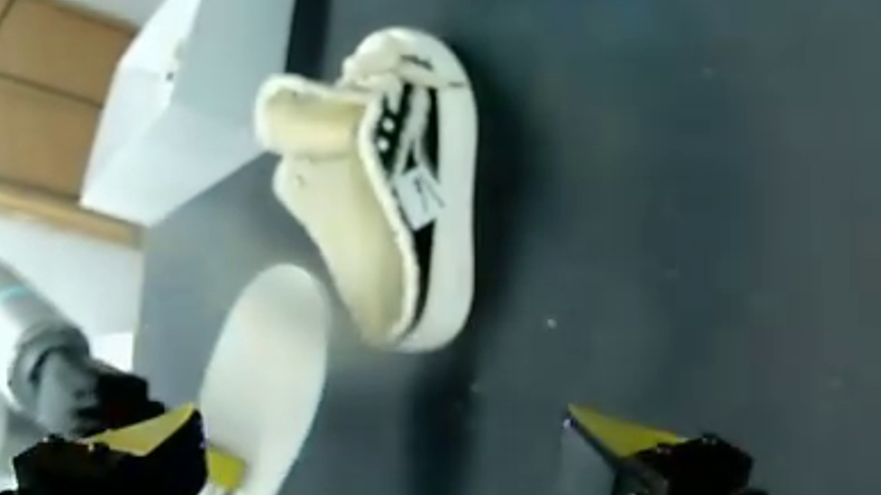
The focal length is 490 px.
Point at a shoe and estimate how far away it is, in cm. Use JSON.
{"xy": [375, 147], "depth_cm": 28.3}
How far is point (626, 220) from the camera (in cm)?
26.0
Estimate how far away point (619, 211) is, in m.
0.264
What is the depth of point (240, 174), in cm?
58.9
